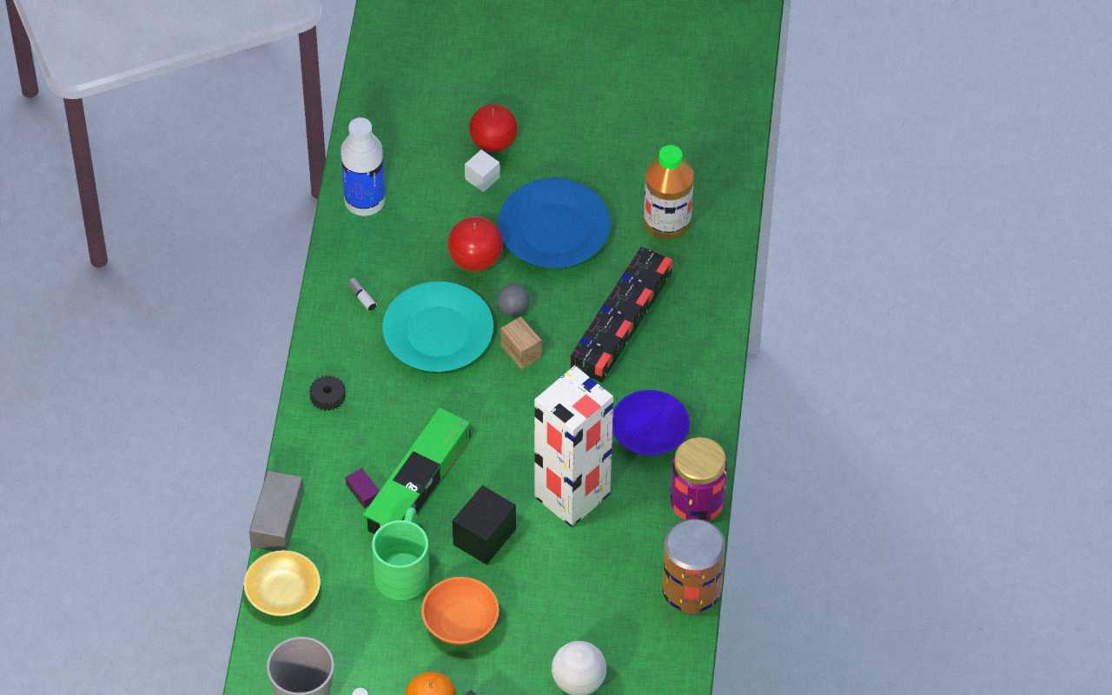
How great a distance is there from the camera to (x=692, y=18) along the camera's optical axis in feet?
16.576

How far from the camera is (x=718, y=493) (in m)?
4.531

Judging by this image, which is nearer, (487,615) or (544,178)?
(487,615)

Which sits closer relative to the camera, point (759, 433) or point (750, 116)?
point (750, 116)

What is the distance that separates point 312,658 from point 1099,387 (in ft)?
6.007

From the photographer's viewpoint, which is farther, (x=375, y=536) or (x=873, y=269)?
(x=873, y=269)

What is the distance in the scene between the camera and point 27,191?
5.979m

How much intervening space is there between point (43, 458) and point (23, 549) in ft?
0.554

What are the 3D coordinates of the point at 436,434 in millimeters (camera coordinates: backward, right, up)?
(-4607, -151, -111)

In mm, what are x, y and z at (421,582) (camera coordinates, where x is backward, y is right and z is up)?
(-4495, -166, -291)

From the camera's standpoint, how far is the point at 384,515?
4.537 metres

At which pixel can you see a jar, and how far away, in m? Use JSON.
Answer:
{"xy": [698, 479], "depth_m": 4.493}

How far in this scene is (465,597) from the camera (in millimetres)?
4500

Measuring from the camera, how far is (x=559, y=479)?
450.7 centimetres

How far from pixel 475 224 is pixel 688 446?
45.5 centimetres

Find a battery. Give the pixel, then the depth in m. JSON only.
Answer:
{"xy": [361, 294], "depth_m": 4.760}

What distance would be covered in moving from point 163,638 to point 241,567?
168mm

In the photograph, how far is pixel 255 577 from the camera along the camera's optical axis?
4512 millimetres

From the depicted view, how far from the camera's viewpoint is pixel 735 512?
562.8cm
